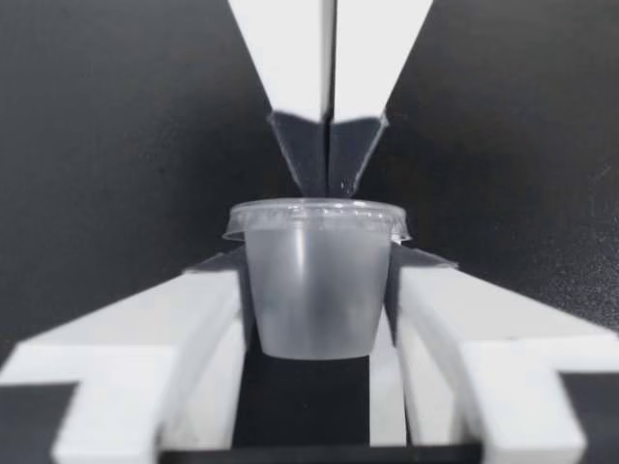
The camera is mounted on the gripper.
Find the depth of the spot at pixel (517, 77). 0.183m
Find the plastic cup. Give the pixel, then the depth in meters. (311, 291), 0.107m
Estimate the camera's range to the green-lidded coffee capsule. not in frame
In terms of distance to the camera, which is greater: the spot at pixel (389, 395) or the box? not in the image
